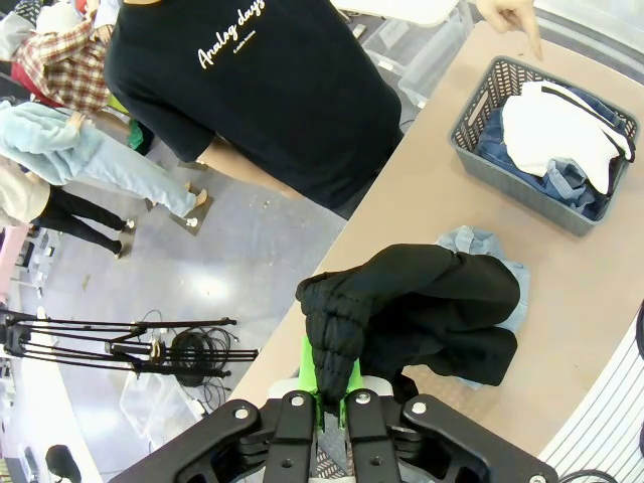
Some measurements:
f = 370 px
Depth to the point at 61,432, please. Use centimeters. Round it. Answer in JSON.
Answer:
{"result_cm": 130}
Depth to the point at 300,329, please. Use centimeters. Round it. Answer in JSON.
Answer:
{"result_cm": 78}
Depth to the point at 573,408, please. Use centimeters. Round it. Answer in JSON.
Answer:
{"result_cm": 48}
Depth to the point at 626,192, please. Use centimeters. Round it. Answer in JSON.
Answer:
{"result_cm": 50}
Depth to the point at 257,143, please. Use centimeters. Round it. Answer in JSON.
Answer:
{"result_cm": 67}
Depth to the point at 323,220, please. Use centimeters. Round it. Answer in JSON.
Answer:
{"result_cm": 187}
